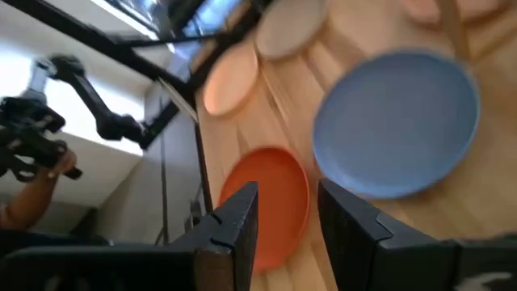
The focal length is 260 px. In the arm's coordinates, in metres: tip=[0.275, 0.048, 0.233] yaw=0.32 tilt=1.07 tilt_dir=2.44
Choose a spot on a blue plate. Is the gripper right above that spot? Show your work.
Blue plate: at (395, 122)
Spot straight below the gripper: (440, 247)
Error right in the image ≈ -0.009 m
Error up in the image ≈ 0.154 m
Image right, in the arm's axes = (cos(yaw), sin(yaw)) = (cos(0.32), sin(0.32)) = (0.949, 0.315)
Image up, in the arm's axes = (-sin(yaw), cos(yaw)) = (-0.315, 0.949)
Move = error right × image right + error up × image up = -0.009 × (0.949, 0.315) + 0.154 × (-0.315, 0.949) = (-0.057, 0.143) m
Target = tip + move = (0.275, 0.048) + (-0.057, 0.143) = (0.218, 0.191) m
Distance to move = √((-0.057)² + 0.143²) = 0.154 m
Lined up (within 0.02 m)? 0.154 ≥ 0.02, so no
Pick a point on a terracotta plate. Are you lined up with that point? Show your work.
Terracotta plate: at (271, 202)
Spot straight below the gripper: (440, 247)
Error right in the image ≈ -0.222 m
Error up in the image ≈ 0.087 m
Image right, in the arm's axes = (cos(yaw), sin(yaw)) = (cos(0.32), sin(0.32)) = (0.949, 0.315)
Image up, in the arm's axes = (-sin(yaw), cos(yaw)) = (-0.315, 0.949)
Move = error right × image right + error up × image up = -0.222 × (0.949, 0.315) + 0.087 × (-0.315, 0.949) = (-0.238, 0.013) m
Target = tip + move = (0.275, 0.048) + (-0.238, 0.013) = (0.037, 0.061) m
Distance to move = √((-0.238)² + 0.013²) = 0.238 m
Lined up (within 0.02 m)? 0.238 ≥ 0.02, so no
